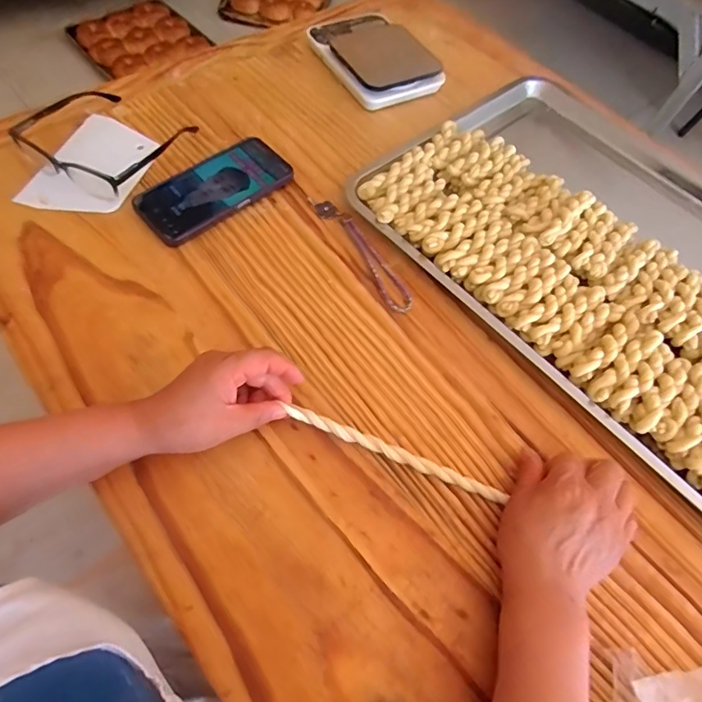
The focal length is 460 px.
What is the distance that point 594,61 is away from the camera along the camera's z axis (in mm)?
1813

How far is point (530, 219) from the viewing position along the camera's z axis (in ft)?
1.602

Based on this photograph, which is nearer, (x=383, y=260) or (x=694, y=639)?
(x=694, y=639)

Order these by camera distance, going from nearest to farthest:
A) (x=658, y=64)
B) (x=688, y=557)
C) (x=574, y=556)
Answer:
(x=574, y=556) < (x=688, y=557) < (x=658, y=64)

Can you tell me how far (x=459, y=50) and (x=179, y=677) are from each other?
2.657 ft

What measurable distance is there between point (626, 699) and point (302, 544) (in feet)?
0.811

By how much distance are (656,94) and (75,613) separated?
215.4cm

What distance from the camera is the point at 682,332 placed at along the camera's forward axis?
43.8cm

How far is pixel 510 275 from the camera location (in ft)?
1.490

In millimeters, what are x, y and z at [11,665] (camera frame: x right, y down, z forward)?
(-160, 148, 219)

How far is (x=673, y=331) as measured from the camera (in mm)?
443

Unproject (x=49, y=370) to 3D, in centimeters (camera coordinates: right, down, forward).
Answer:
(-25.6, 1.6, 39.1)

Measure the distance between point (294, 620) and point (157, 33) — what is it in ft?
6.452

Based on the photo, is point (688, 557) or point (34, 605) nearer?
point (34, 605)

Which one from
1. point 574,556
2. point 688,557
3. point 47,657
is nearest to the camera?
point 47,657

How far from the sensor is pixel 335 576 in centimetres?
34.2

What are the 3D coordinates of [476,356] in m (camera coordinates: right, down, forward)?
(0.118, 0.005, 0.437)

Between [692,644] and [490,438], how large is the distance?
196 millimetres

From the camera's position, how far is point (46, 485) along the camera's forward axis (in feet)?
1.051

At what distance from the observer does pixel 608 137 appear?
0.614 m

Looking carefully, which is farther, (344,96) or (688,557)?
(344,96)

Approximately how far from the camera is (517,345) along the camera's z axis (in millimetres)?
447

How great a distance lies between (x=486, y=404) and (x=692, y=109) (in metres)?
1.570
